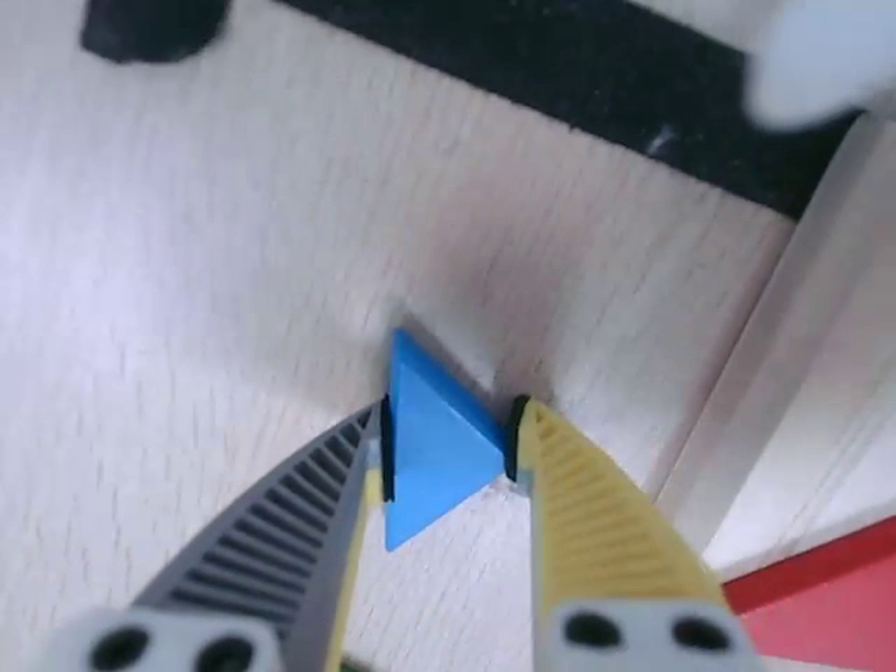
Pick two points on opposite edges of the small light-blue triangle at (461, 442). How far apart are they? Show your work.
Actual size ≈ 2.2 cm
Endpoints: (383, 439), (504, 444)
Apparent size = √((504 - 383)² + (444 - 439)²) = 121 px
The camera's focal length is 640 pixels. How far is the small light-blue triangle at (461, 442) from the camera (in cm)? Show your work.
Depth = focal length × actual size / apparent size = 640 × 2.2 / 121 = 11.6 cm
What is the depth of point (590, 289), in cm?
10.7
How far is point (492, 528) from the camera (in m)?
0.132
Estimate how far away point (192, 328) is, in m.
0.107
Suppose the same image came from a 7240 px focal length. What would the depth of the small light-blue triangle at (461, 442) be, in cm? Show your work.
Depth = focal length × actual size / apparent size = 7240 × 2.2 / 121 = 131.6 cm
